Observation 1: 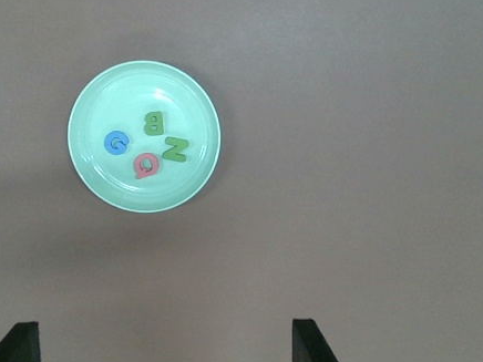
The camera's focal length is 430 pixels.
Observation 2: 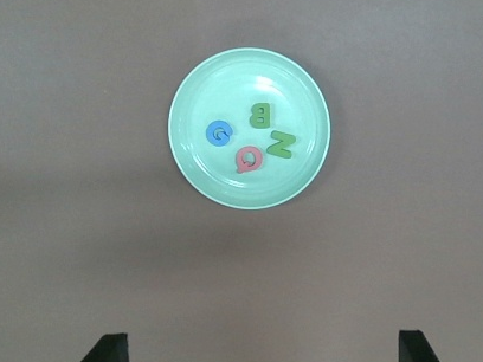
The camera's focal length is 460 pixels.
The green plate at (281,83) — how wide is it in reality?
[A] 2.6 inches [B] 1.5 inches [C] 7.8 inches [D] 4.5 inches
C
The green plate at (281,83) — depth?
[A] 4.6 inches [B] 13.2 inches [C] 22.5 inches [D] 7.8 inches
C
